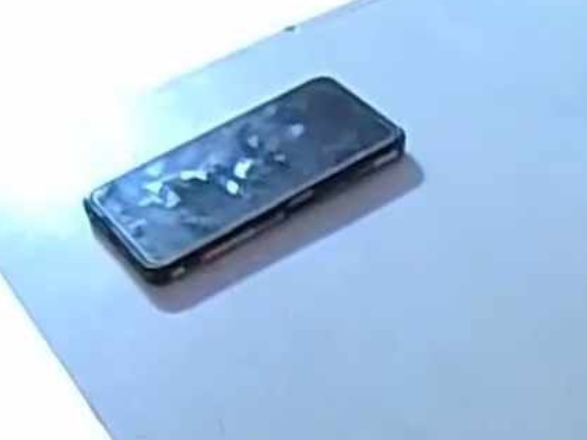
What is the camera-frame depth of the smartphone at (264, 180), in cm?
58.7
